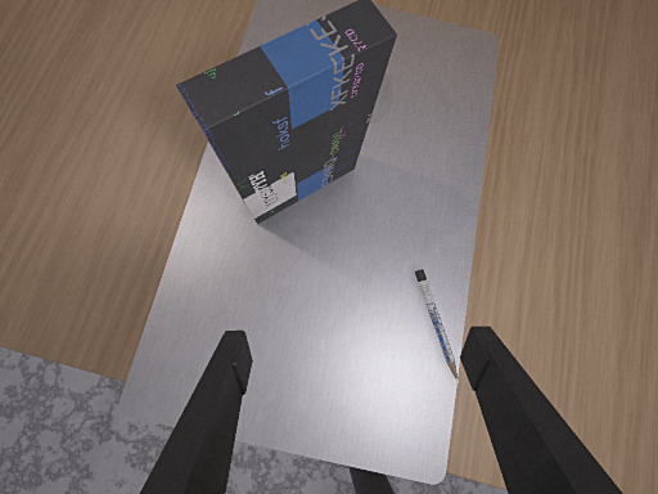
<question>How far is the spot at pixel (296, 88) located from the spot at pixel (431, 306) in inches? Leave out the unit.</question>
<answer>10.5</answer>
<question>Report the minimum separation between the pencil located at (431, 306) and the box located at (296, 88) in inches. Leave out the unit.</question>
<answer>5.7</answer>
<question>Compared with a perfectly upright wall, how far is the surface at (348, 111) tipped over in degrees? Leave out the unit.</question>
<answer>0</answer>
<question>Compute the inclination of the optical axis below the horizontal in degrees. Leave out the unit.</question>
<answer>78</answer>
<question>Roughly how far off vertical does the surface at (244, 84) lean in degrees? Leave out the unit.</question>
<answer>90</answer>
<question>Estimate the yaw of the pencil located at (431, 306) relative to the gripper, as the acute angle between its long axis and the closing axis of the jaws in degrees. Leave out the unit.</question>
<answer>75</answer>
